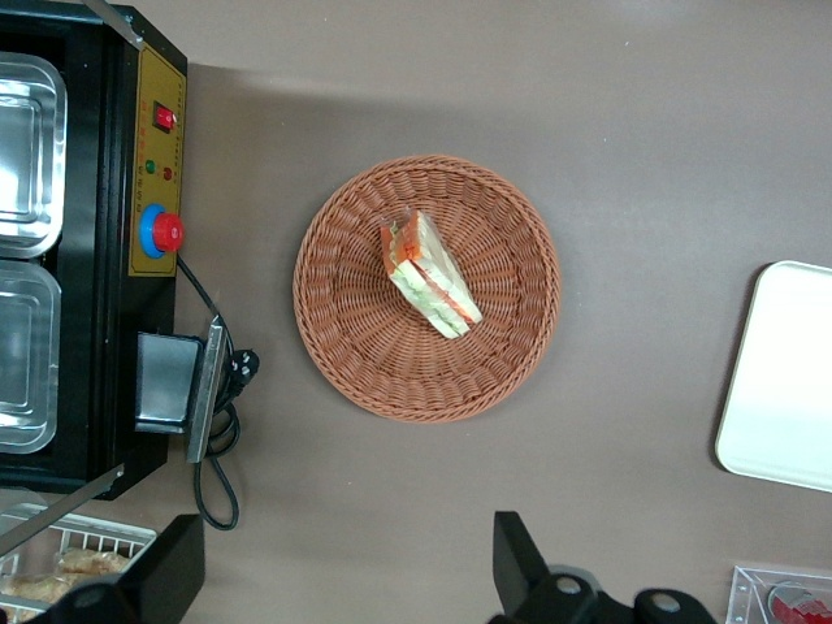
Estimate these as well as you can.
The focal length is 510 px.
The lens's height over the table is 60.4 centimetres.
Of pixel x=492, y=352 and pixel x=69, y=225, pixel x=69, y=225 is higher.
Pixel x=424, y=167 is 5.5 centimetres above the table.
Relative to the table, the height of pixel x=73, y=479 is 15.0 centimetres.
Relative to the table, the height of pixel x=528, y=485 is 0.0 centimetres.
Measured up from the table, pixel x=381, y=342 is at 1.5 centimetres.
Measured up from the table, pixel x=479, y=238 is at 1.8 centimetres.
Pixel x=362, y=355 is 1.7 centimetres above the table.
